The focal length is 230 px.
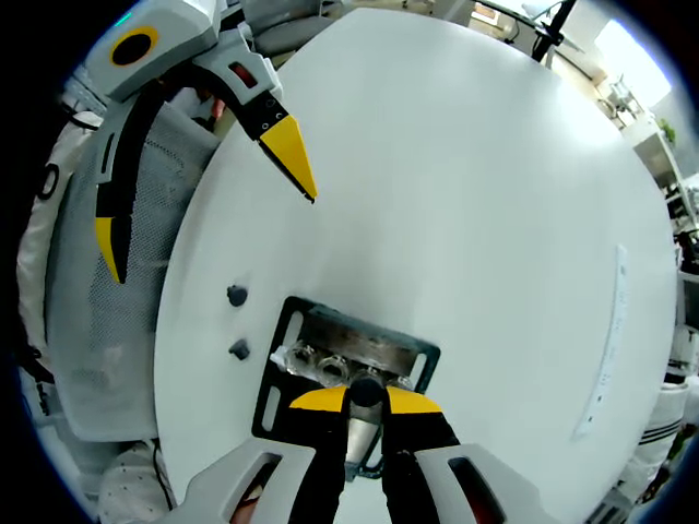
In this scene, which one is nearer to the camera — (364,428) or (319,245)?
(364,428)

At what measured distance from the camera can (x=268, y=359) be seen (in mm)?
185

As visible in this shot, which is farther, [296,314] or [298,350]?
[296,314]

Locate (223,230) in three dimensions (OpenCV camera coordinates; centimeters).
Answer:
(-13.9, -4.7, 20.1)

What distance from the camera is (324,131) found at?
0.685ft

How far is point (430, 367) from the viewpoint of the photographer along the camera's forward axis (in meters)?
0.179

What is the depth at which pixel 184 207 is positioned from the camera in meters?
0.220

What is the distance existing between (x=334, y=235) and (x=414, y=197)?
3.18 inches

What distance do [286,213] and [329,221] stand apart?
0.042 meters

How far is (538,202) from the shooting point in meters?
0.197

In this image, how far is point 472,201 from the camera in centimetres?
19.8

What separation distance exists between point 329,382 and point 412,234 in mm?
137

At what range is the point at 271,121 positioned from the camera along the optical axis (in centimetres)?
9.3

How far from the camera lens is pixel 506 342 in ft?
0.607

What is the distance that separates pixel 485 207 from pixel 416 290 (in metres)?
0.110

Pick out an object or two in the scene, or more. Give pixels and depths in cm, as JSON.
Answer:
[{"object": "dark rubber stopper", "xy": [366, 390], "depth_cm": 11.7}, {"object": "vials", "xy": [329, 371], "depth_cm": 14.0}]

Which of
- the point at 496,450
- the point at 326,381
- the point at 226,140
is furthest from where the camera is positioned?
the point at 226,140

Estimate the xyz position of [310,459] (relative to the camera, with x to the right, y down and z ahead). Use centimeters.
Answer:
(-1.4, 5.0, 4.8)
